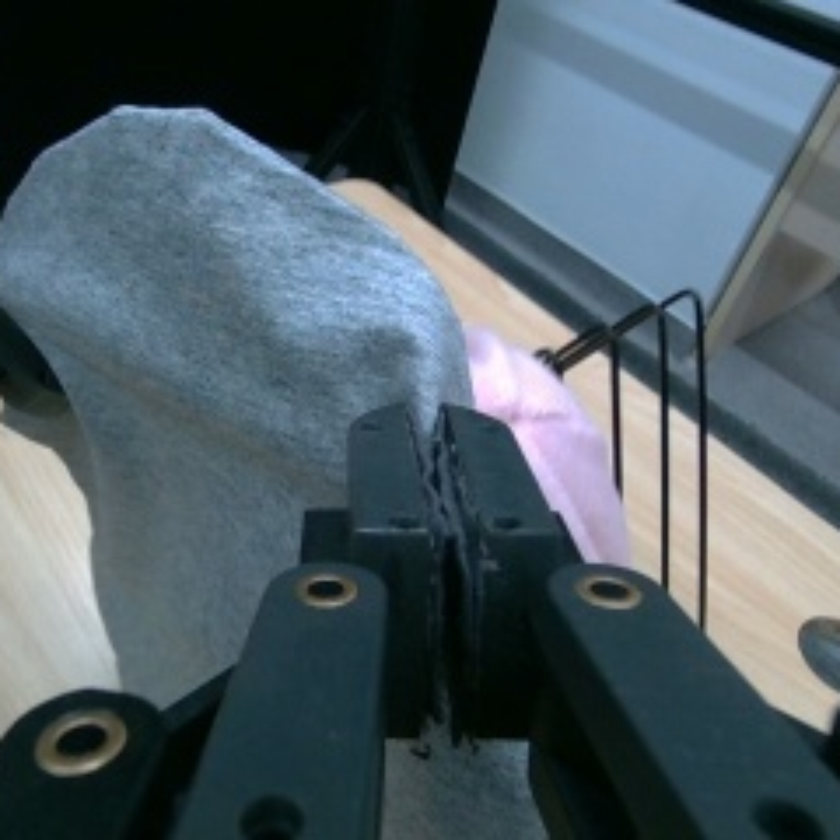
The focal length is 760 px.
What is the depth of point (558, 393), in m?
0.242
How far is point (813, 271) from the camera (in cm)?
166.2
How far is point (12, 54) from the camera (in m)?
1.335
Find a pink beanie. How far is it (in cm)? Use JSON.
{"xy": [523, 393], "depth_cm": 23.1}
